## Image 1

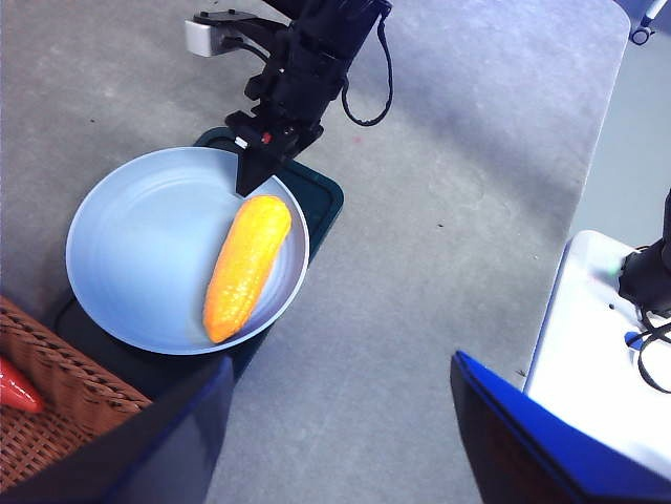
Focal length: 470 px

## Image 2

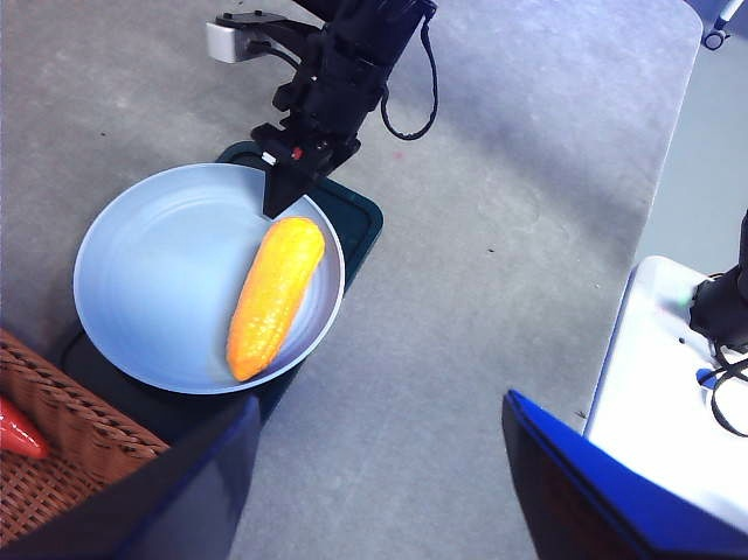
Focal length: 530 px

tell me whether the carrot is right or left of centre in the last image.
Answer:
Left
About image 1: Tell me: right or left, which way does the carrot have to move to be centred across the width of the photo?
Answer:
Right
